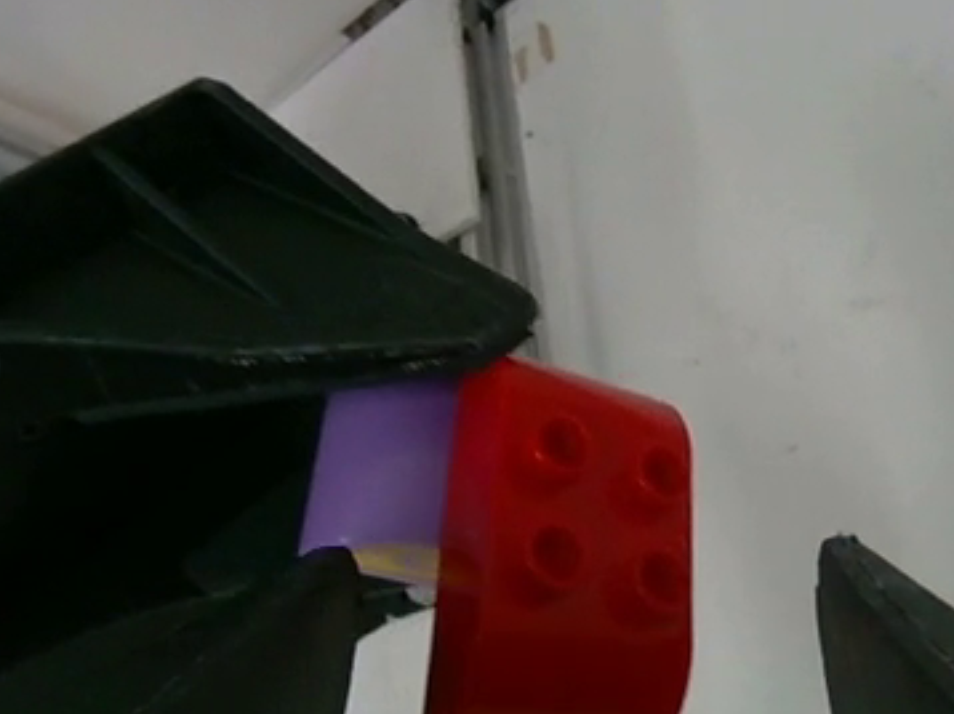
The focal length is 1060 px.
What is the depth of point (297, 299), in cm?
16.3
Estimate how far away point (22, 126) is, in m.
0.727
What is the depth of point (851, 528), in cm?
40.1
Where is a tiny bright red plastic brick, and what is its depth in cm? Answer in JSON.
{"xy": [560, 608], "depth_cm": 13.7}
